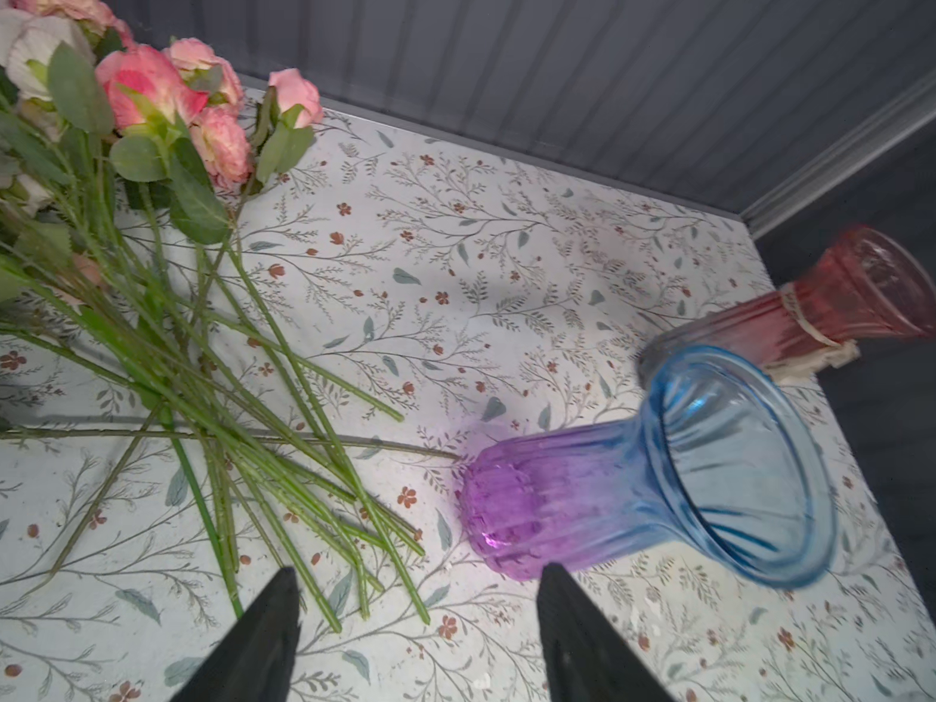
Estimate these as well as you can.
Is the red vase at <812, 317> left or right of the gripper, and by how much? Approximately 13.1 in right.
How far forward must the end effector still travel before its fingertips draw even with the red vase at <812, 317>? About 9.8 in.
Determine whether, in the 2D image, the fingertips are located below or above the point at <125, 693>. In the 2D image, the fingertips are above the point at <125, 693>.
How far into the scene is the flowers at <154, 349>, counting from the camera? The camera is 12.0 in from the flowers at <154, 349>.
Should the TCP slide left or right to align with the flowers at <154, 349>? Pretty sure it's left.
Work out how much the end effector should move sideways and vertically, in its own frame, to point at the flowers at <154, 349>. The alignment correction needed for the flowers at <154, 349> in the tool frame is 7.8 in left and 1.7 in down.
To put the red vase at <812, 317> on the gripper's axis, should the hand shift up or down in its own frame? To aim directly at the red vase at <812, 317>, the end effector must shift, in its own frame, down.
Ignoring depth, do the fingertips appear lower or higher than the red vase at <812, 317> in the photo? The fingertips are lower in the photo.
